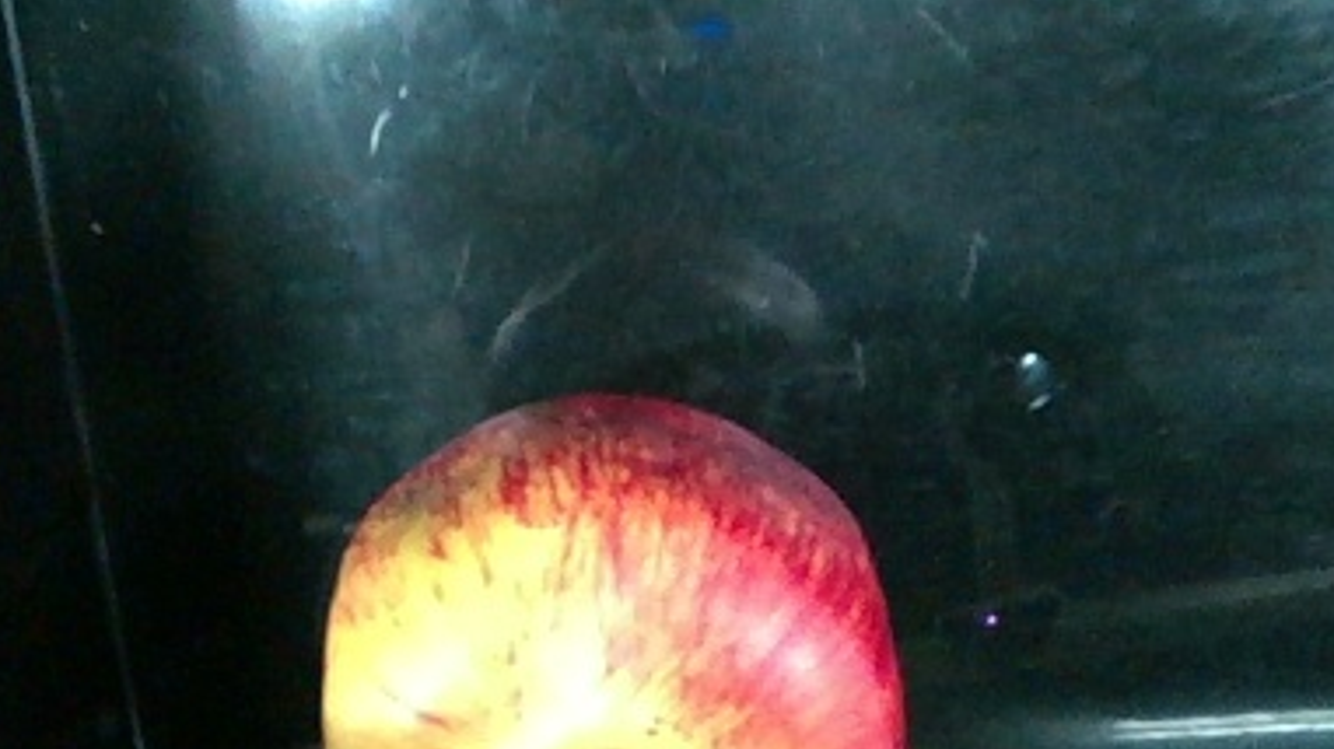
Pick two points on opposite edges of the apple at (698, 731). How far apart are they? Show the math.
Physical size ≈ 6.0 cm
Opposite edges: (323, 731), (905, 731)
Size in pixels = 905 − 323 = 582 px
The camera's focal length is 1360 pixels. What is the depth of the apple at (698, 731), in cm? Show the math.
Depth = focal length × physical size / size in pixels = 1360 × 6.0 / 582 = 14.0 cm
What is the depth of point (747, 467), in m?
0.15
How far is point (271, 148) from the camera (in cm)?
20.2
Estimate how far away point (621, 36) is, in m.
0.20
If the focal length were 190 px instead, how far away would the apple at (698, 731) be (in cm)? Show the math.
Depth = focal length × physical size / size in pixels = 190 × 6.0 / 582 = 2.0 cm
